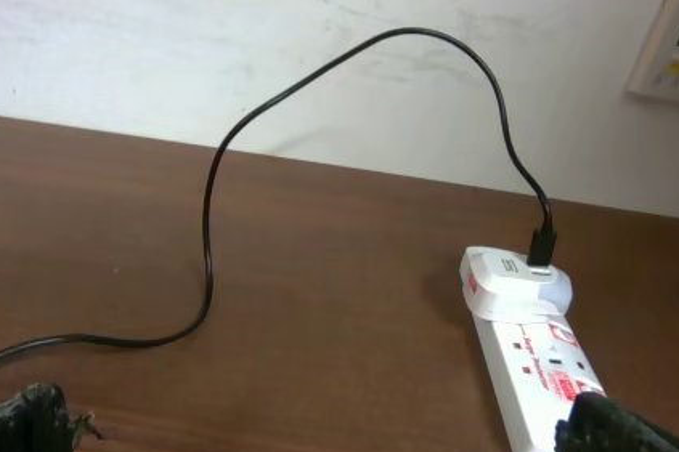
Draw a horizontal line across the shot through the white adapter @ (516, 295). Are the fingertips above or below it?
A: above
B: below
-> B
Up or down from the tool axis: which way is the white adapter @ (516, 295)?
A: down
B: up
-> A
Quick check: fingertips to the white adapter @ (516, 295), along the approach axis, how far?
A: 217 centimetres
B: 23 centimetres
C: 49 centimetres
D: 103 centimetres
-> B
